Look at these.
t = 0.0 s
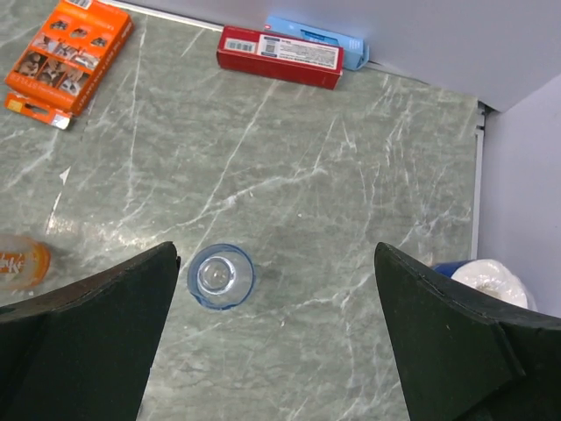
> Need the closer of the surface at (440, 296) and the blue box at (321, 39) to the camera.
the surface at (440, 296)
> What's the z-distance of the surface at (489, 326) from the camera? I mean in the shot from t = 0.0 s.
around 0.06 m
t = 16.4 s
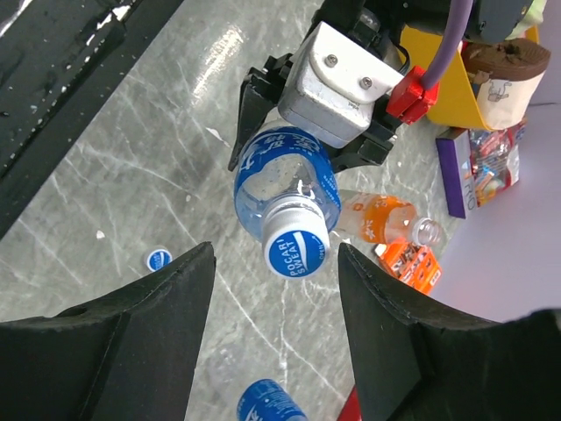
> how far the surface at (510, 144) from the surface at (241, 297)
around 0.63 m
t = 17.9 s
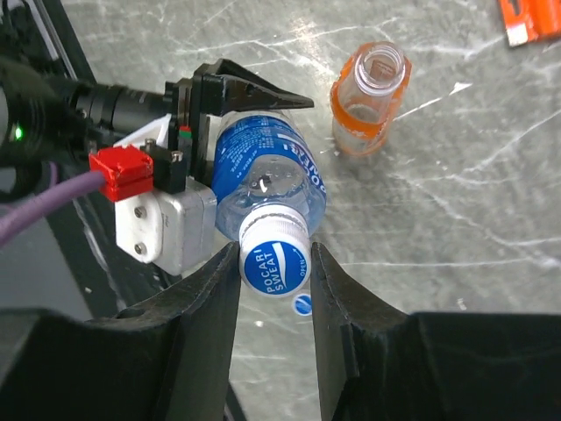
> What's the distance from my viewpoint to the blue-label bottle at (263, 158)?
around 0.19 m
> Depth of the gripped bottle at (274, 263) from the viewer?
around 0.14 m
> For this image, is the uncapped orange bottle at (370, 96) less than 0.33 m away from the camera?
yes
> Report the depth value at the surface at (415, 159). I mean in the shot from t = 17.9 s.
around 0.42 m
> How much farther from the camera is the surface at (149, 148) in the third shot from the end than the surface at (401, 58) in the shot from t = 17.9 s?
0.29 m
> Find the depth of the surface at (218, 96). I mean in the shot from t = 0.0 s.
around 0.53 m
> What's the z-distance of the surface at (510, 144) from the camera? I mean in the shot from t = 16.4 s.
around 0.71 m
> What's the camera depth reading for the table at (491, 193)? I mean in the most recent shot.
around 0.41 m
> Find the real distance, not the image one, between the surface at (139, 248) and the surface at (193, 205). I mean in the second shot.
around 0.08 m
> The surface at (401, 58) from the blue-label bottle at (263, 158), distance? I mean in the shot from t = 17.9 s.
around 0.11 m
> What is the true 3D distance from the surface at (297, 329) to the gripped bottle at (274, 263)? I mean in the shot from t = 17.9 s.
around 0.34 m
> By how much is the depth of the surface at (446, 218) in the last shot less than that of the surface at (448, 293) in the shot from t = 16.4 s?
0.33 m
